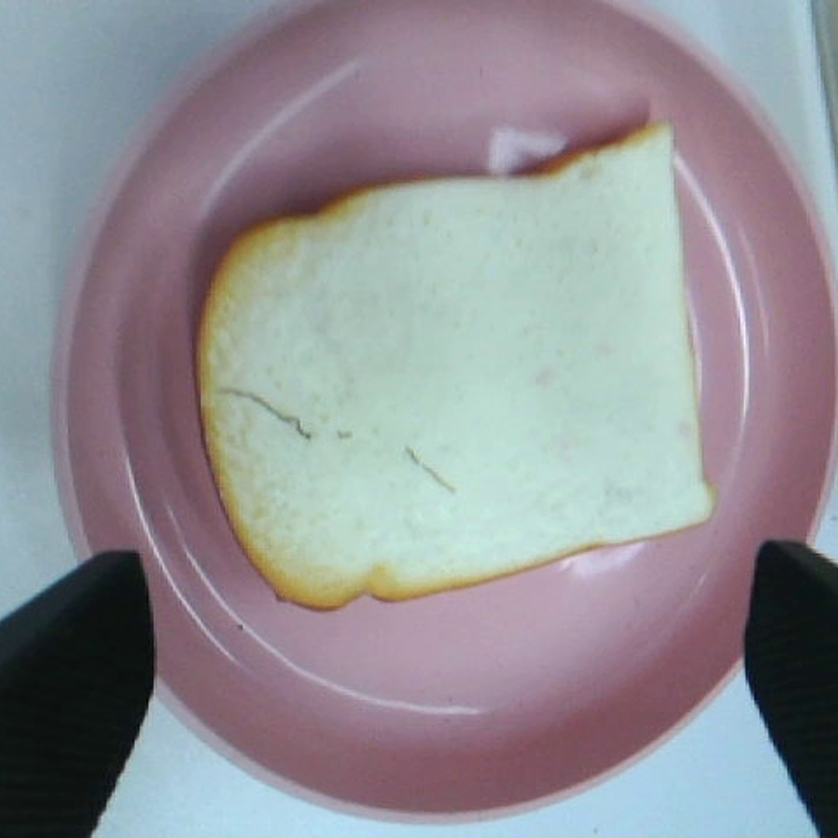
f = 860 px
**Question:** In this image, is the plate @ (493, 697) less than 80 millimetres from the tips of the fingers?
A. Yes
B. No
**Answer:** B

